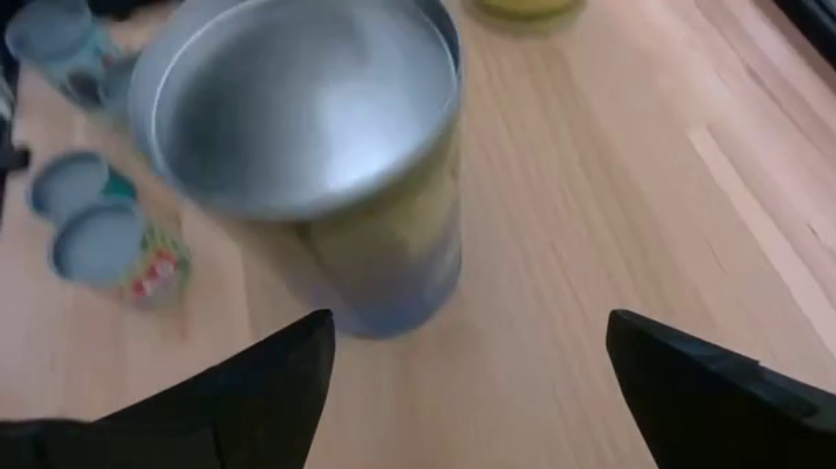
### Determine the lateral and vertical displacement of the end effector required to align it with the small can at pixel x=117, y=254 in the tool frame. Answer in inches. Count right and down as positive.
-8.8, 1.9

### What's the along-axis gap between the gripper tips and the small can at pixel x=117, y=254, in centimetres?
17.7

